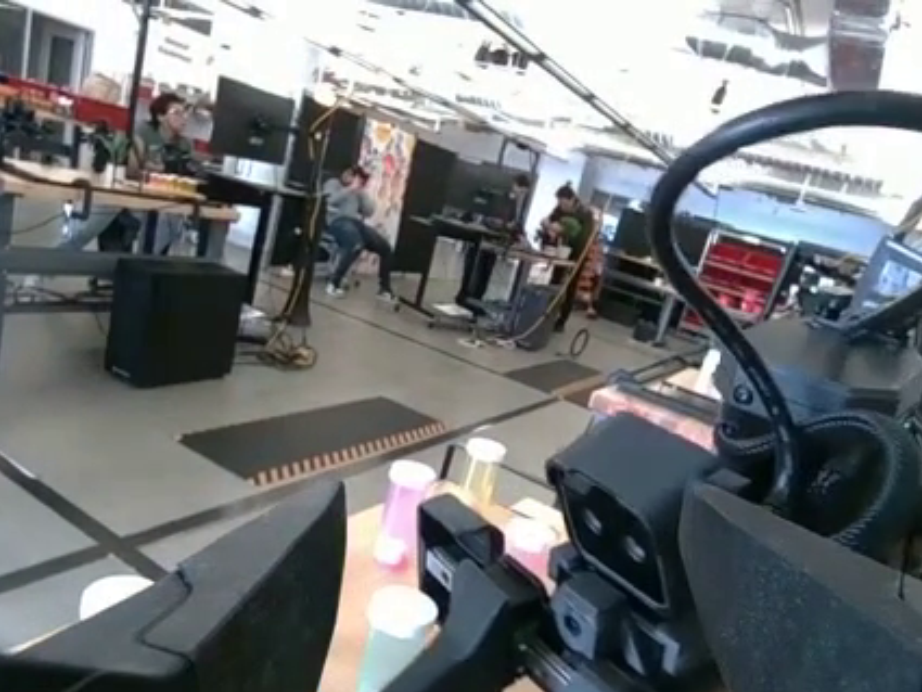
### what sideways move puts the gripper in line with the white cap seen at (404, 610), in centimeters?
3.5 centimeters left

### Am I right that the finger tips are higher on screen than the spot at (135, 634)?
yes

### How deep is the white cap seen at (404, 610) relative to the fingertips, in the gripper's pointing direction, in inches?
about 5.6 inches

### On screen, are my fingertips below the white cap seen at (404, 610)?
no

